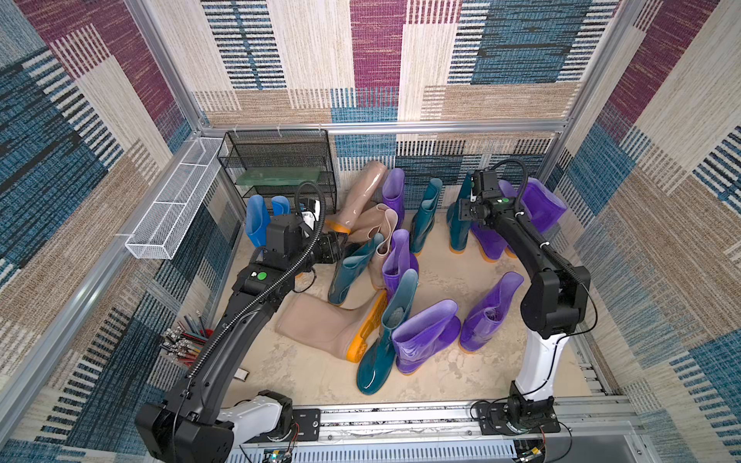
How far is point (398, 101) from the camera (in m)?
0.911
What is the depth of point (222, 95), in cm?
88.0
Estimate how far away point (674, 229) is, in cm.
64.3
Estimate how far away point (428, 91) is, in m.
0.889
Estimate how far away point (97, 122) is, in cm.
60.7
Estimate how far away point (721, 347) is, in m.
0.565
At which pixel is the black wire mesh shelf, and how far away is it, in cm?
(296, 166), 109.7 cm
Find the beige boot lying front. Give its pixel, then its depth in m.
(337, 332), 0.861 m
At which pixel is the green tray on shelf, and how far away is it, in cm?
(250, 176), 100.5 cm
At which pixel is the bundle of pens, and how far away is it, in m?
(176, 341), 0.727 m
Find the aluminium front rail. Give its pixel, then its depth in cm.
(627, 432), 73.7 cm
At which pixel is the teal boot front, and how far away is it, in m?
(376, 365), 0.792 m
